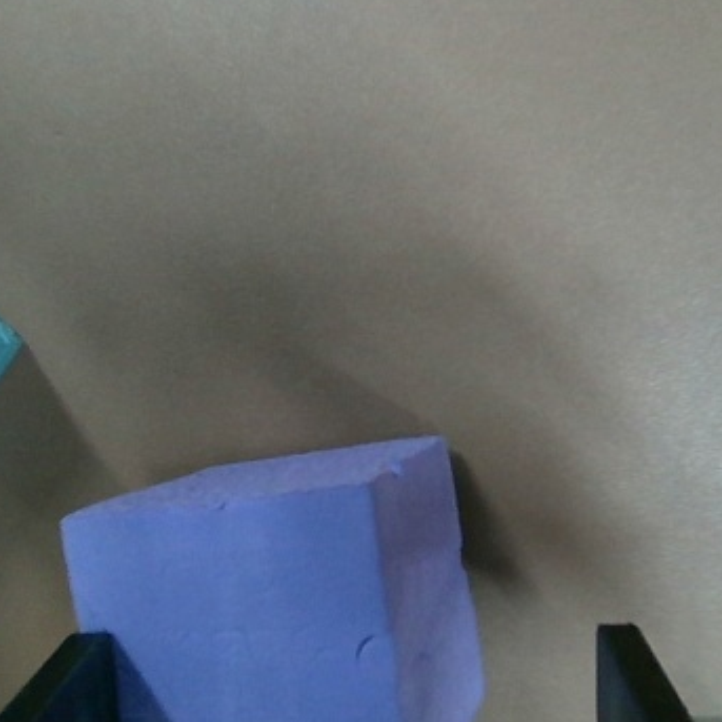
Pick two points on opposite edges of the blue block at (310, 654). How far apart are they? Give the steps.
Real size ≈ 7.4 cm
Edge pixels: (121, 686), (474, 628)
Size in pixels = √((474 - 121)² + (686 - 628)²) = 358 px
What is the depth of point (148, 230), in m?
0.197
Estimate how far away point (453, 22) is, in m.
0.187
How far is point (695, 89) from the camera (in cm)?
18.0
